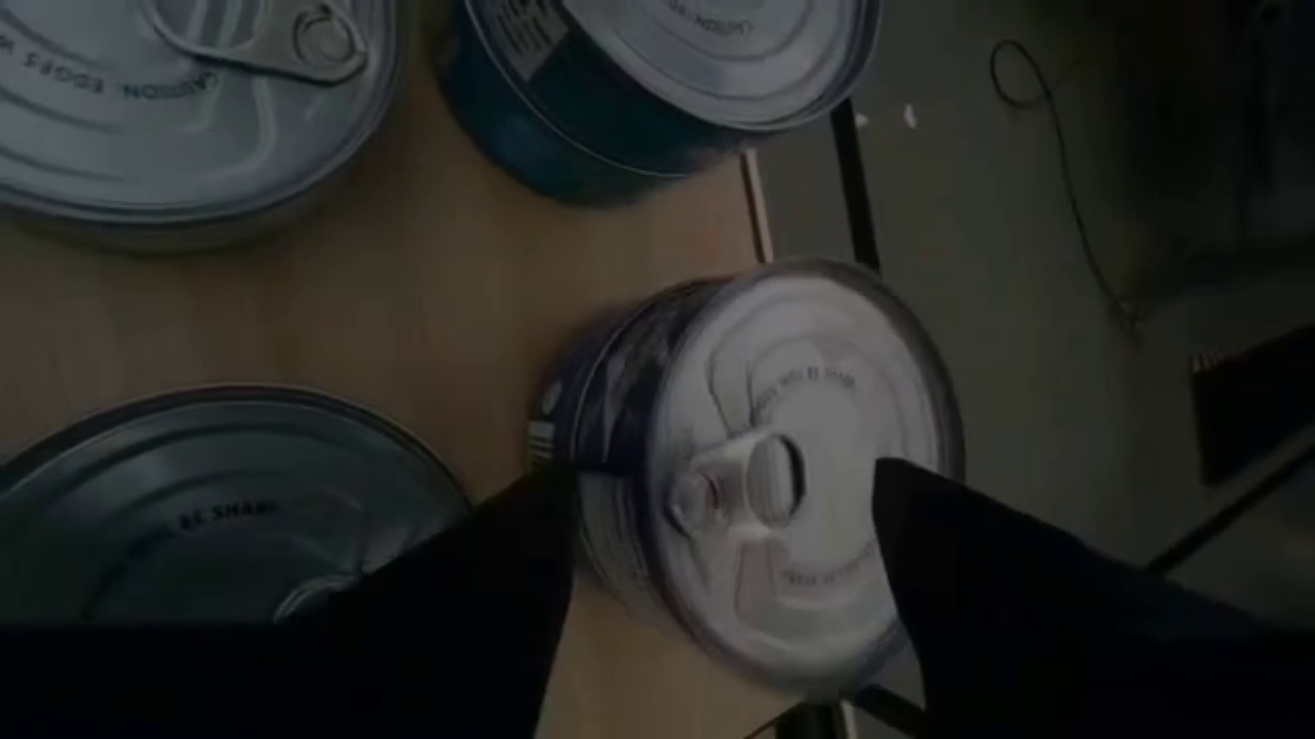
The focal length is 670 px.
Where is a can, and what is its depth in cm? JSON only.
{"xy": [728, 403], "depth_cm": 12.1}
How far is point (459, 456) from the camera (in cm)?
15.8
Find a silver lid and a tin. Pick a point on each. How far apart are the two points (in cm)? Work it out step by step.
Silver lid: pixel (750, 62), depth ≈ 12.7 cm
Tin: pixel (609, 91), depth ≈ 12.3 cm
Gap across the image ≈ 2.8 cm
Depth gap = 12.7 - 12.3 = 0.4 cm
Distance = √(gap across the image² + depth gap²) = √(2.8² + 0.4²) = 2.8 cm
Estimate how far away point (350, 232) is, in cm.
15.0
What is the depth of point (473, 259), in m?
0.164
